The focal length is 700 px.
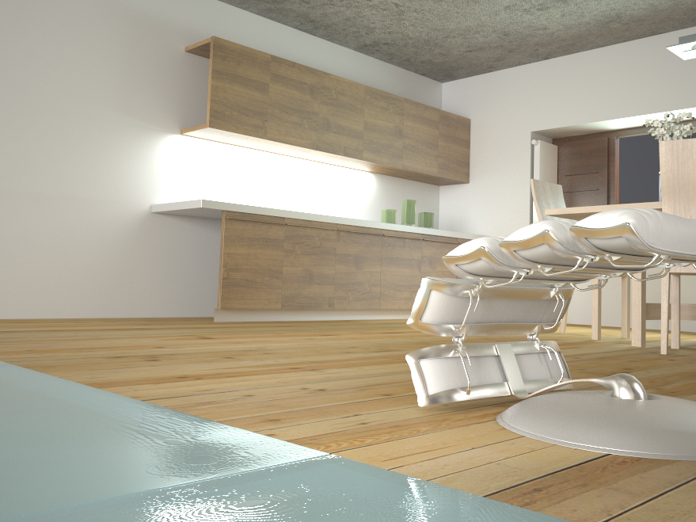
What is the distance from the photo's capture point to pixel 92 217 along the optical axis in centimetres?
473

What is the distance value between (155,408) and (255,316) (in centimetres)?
346

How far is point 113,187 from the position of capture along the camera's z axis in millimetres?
4828

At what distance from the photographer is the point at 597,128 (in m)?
6.35

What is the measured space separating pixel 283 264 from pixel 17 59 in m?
2.16

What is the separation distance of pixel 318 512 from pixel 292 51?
5.50 m

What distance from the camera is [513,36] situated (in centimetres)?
593

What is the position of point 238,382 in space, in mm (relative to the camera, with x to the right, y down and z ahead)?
(-298, 332, 1937)

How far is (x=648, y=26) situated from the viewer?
557 cm

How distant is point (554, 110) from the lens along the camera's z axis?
6.41 metres

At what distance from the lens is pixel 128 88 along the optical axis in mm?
4899

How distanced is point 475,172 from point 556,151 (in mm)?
806

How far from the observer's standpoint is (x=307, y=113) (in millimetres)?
5553

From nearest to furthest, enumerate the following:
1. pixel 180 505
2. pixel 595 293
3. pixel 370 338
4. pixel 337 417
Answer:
pixel 180 505, pixel 337 417, pixel 370 338, pixel 595 293

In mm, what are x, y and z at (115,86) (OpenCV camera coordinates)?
(-1604, -1201, 4831)

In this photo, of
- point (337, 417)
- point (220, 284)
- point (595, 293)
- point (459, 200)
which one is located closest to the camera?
point (337, 417)

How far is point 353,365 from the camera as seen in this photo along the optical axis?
244 centimetres

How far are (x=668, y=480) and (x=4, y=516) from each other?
2.97 ft

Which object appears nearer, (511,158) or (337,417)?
(337,417)

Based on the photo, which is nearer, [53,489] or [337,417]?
[53,489]

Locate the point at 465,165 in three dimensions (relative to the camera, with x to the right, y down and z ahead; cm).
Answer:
(118, -96, 702)

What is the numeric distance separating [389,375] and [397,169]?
14.2 ft

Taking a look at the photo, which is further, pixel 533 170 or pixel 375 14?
pixel 533 170
